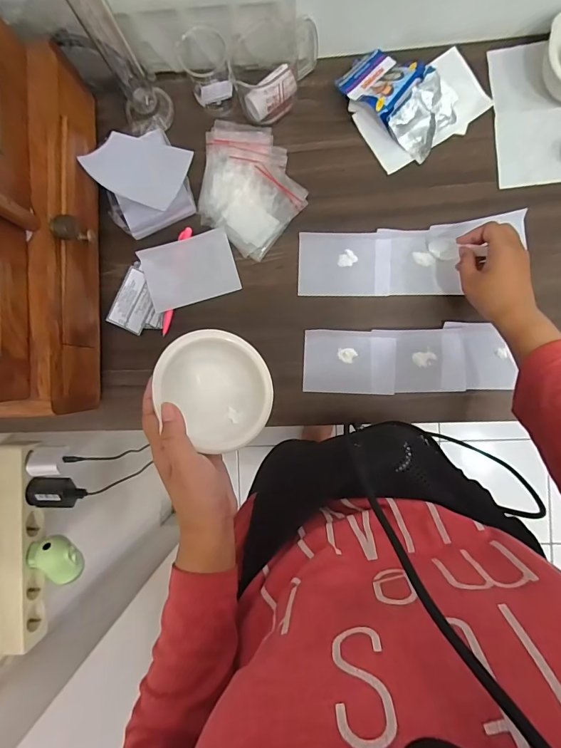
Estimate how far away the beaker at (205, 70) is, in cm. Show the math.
Endpoints: (194, 27), (225, 114)
Actual size ≈ 10.7 cm
Apparent size = √((225 - 194)² + (114 - 27)²) = 92 px
Focal length ≈ 400 px
Distance from the camera = focal length × actual size / apparent size = 400 × 10.7 / 92 = 46.5 cm
